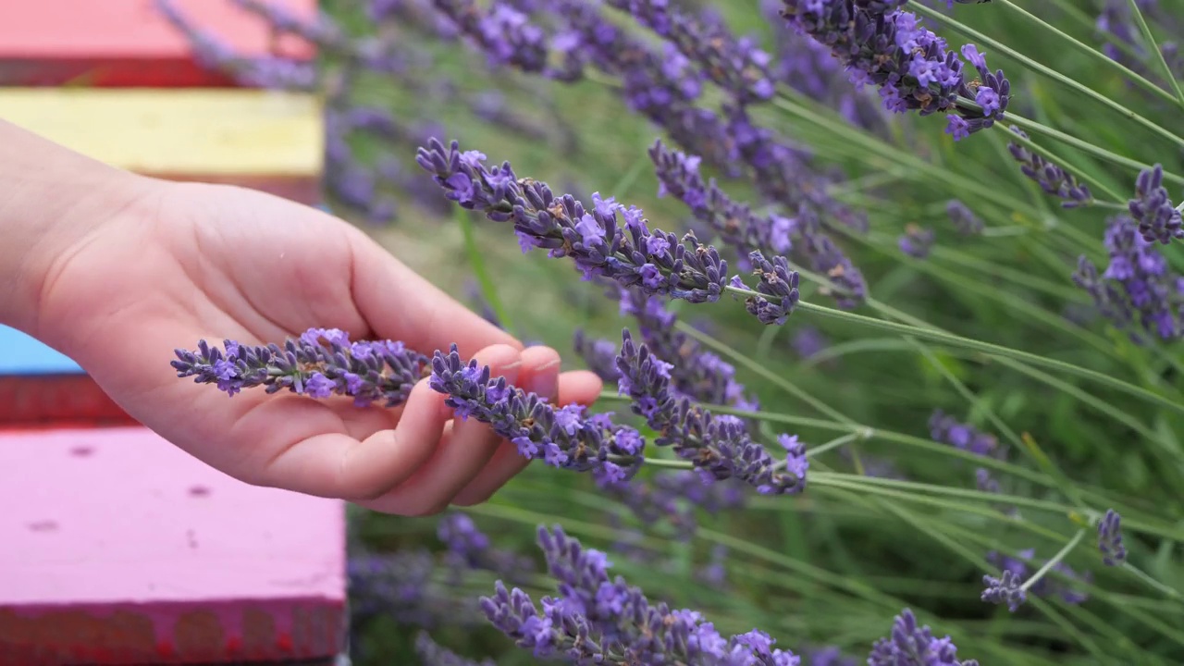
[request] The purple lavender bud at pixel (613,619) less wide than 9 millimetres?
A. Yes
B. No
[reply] B
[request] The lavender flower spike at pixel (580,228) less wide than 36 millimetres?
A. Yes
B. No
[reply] A
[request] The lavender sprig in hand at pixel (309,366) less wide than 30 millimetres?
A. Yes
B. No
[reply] A
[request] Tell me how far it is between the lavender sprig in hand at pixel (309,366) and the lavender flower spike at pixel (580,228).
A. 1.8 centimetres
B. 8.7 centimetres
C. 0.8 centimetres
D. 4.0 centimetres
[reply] B
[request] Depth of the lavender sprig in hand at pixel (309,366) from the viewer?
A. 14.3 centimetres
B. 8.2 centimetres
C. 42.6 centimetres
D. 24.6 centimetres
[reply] C
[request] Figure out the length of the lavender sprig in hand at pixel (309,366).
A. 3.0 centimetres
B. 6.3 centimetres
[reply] B
